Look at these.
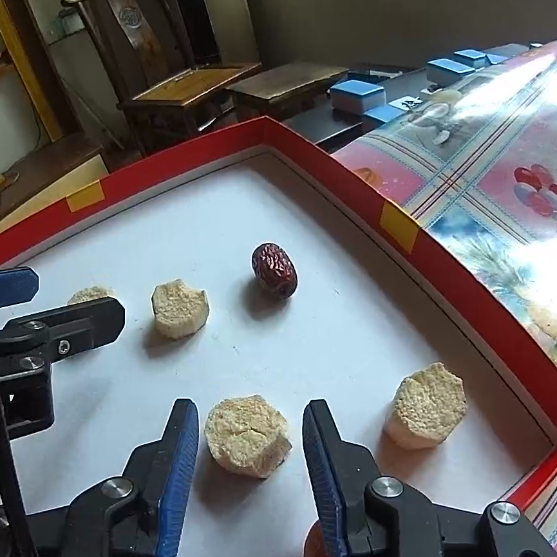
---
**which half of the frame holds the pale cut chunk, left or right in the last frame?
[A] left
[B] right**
[B] right

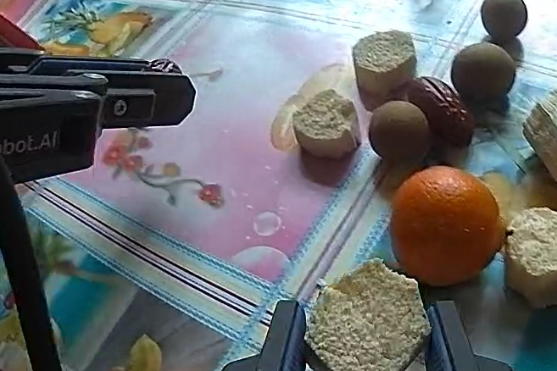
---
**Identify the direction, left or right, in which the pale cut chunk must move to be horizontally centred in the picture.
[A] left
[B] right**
[A] left

